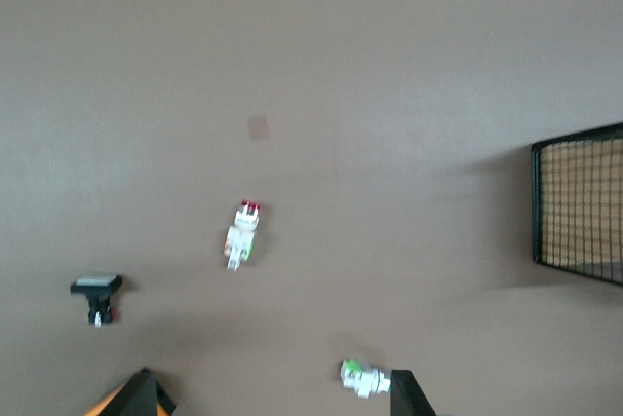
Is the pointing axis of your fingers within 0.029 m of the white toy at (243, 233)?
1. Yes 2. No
2
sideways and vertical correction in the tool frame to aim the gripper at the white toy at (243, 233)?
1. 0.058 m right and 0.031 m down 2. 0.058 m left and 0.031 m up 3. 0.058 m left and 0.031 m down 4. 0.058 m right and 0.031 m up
2
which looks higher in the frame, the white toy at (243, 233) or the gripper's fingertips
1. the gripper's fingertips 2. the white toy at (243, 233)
2
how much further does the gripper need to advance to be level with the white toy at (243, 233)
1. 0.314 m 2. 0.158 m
1
